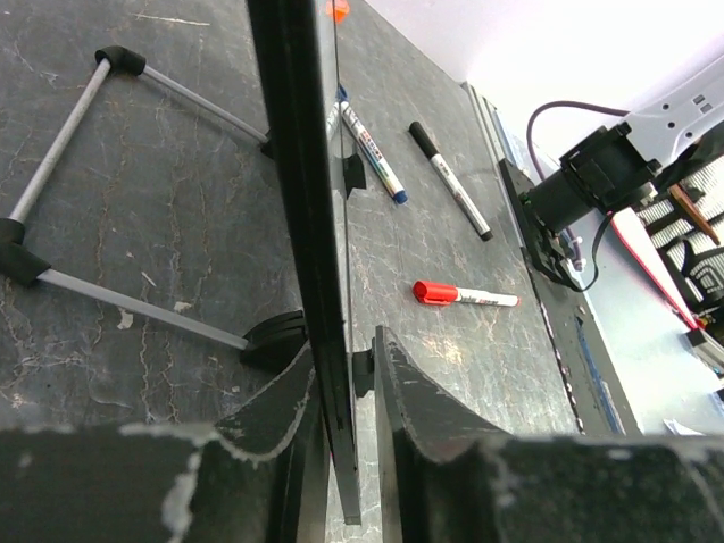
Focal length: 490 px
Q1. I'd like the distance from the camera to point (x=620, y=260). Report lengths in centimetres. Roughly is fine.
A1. Roughly 84 cm from the viewpoint.

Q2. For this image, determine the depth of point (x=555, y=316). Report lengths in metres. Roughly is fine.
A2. That's 0.49 m.

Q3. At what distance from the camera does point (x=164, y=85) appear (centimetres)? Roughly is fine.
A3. It's roughly 28 cm from the lens.

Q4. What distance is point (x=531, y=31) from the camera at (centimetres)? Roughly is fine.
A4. About 74 cm from the camera.

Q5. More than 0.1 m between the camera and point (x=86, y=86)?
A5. Yes.

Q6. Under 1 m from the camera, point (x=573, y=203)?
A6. Yes.

